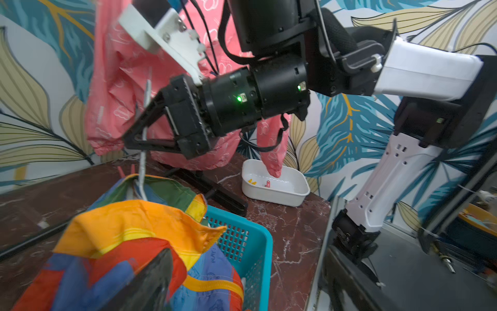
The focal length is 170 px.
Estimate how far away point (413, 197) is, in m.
0.606
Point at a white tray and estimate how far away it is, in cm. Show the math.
Pixel: (287, 197)
Edges: (242, 176), (309, 190)
Size in the image = √((309 − 242)² + (190 − 176)²) = 68 px
Real size ≈ 25.6 cm
Distance = focal length × real size / size in the image = 170 × 25.6 / 68 = 64.0 cm
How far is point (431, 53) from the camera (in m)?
0.218
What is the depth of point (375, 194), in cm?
35.3
